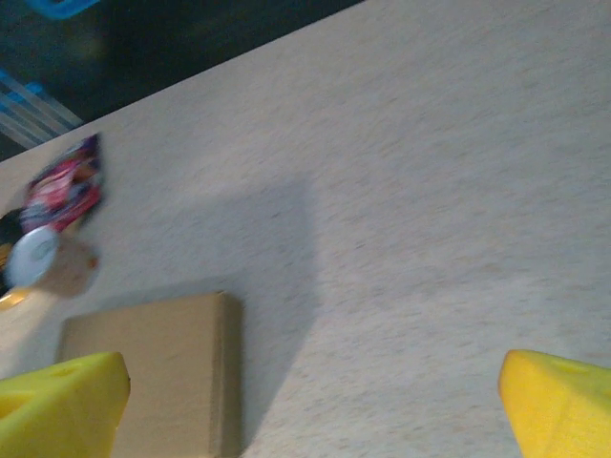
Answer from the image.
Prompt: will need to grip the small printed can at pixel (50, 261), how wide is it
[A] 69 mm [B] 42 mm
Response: A

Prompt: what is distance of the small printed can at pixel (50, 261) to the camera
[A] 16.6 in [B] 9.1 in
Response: A

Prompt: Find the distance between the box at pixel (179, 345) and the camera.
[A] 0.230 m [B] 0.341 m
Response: B

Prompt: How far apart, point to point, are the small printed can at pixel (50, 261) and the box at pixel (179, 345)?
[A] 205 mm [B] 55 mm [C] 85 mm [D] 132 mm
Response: A

